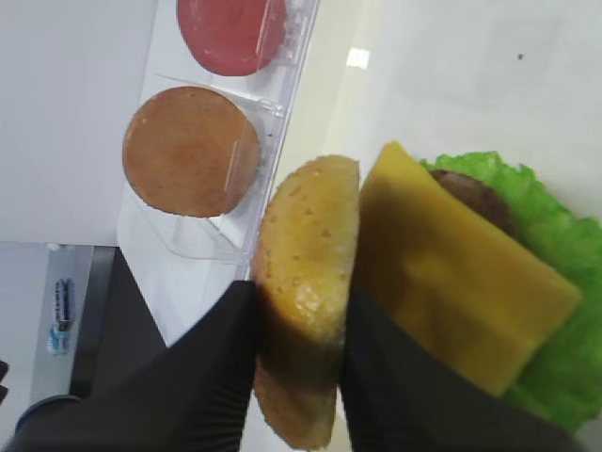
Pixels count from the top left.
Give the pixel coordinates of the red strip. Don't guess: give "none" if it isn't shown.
none

